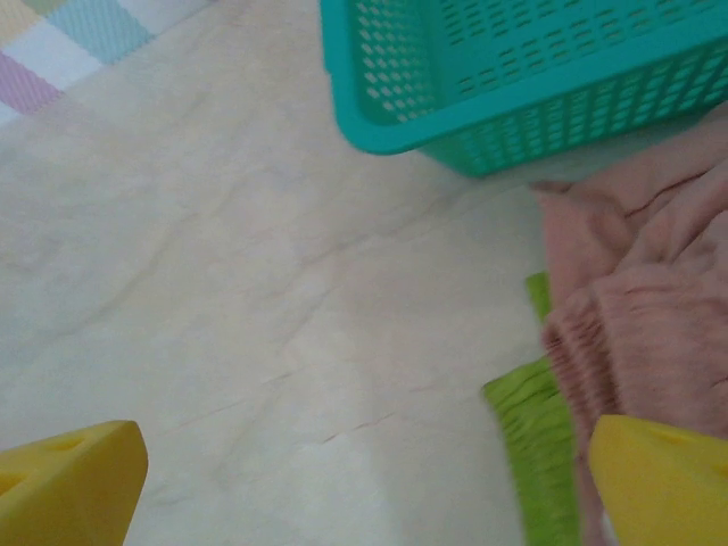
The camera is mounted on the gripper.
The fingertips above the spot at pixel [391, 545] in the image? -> Yes.
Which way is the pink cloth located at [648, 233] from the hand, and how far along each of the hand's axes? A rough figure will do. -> For the jaws to reach the pink cloth located at [648, 233], they need to travel 12 cm right, 1 cm up and 11 cm forward.
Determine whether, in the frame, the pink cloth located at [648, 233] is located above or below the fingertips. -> In the frame, the pink cloth located at [648, 233] is above the fingertips.
